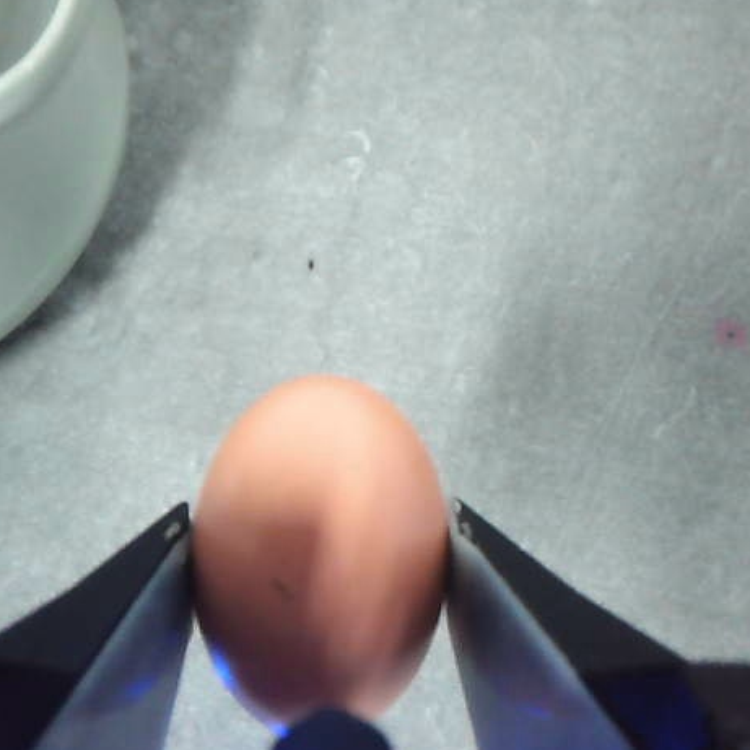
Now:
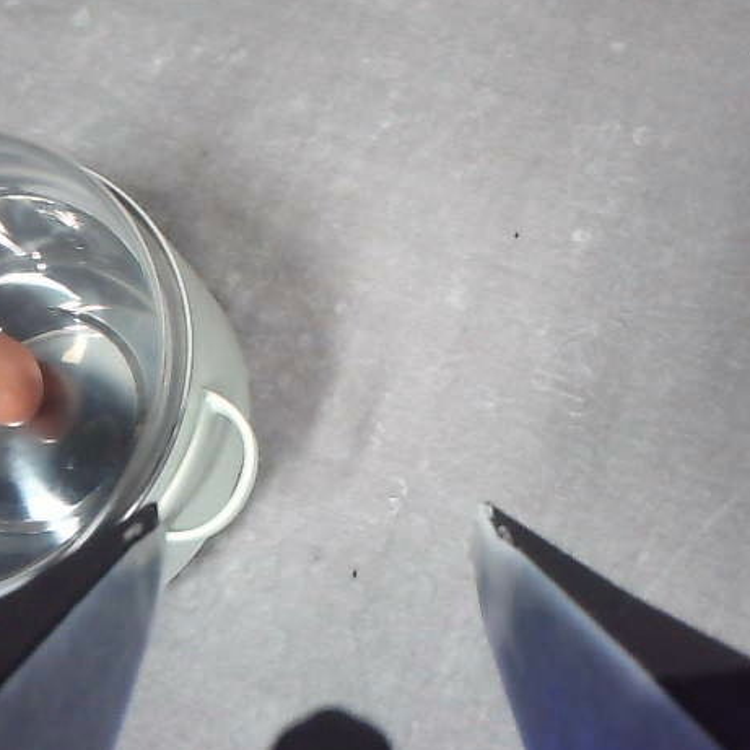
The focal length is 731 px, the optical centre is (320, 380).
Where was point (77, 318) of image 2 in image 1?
out of view
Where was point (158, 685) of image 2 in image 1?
[59, 451]
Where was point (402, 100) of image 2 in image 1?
out of view
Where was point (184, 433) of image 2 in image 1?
out of view
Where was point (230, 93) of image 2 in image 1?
out of view
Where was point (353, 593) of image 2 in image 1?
[313, 288]
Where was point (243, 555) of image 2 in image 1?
[155, 269]
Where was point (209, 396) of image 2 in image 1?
out of view
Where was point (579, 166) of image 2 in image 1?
out of view
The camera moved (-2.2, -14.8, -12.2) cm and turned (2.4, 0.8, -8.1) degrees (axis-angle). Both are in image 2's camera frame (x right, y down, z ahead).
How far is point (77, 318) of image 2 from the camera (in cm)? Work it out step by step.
Same point in image 1: out of view, so can't triangulate
Depth by eye ≈ 43.3 cm
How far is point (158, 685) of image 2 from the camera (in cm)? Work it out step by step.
Same point in image 1: (59, 451)
Lens distortion: small
Corrected for the turn = (59, 451) rotated by (-2.4, -0.8, 8.1) degrees = (37, 444)
Disparity in y = 444 - 685 = -241 px
Pixels from centre = 444 - 380 = 64 px
Depth = (focal length × move down - pixels from centre × move ahead) / disparity = (731 × (-14.8) - 64 × (-12.2)) / (-241) = (-10818.8 - (-780.8)) / (-241) = -10038 / (-241) = 41.7 cm
